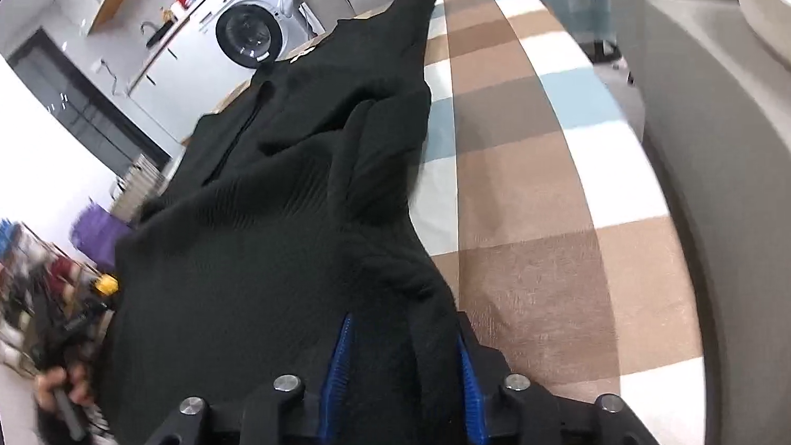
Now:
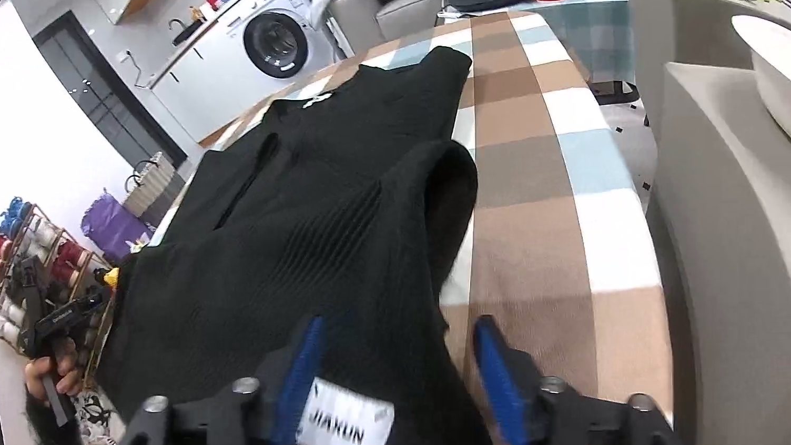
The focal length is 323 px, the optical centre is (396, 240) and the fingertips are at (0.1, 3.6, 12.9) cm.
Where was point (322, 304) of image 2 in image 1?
[311, 261]
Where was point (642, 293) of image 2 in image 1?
[651, 225]
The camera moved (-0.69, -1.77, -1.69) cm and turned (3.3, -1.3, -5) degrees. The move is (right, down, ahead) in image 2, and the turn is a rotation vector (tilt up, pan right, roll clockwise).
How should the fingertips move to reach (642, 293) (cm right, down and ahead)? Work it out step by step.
Match in image 1: (651, 225)
Lens distortion: too large to triangulate
Depth ≈ 13.0 cm
Right of the camera ≈ 12.8 cm
Down from the camera ≈ 2.7 cm
Offset = (right, down, depth) - fingertips = (12.8, 2.7, 13.0) - (0.1, 3.6, 12.9) = (12.7, -0.9, 0.1) cm
Would closing now pinch that exact spot? no
